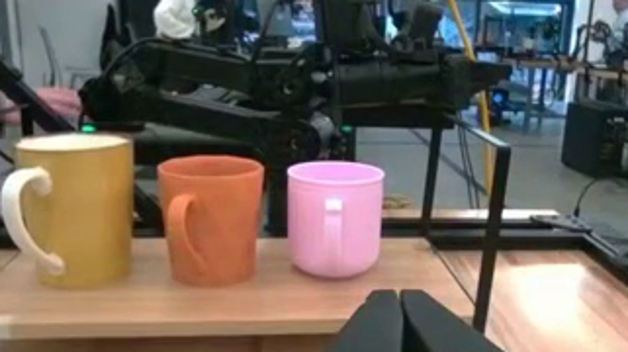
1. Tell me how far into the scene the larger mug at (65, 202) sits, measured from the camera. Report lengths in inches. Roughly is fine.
19 in
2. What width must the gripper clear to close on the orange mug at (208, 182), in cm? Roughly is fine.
8 cm
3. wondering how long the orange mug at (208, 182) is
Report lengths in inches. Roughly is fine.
4 in
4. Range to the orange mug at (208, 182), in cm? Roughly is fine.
50 cm
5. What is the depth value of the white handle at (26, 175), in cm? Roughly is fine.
47 cm
